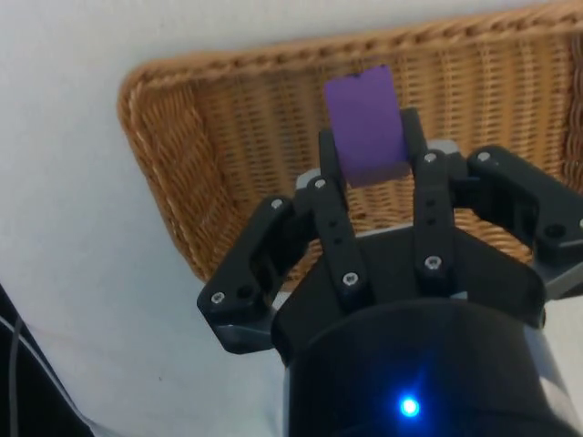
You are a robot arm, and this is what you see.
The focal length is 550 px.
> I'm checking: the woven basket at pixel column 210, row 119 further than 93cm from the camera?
no
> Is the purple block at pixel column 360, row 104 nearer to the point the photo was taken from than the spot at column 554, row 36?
yes
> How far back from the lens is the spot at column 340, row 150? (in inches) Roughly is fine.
8in
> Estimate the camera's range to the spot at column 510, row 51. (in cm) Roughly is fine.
34cm
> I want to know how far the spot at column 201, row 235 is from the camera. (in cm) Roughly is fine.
40cm
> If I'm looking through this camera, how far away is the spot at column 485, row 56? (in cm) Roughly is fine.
34cm
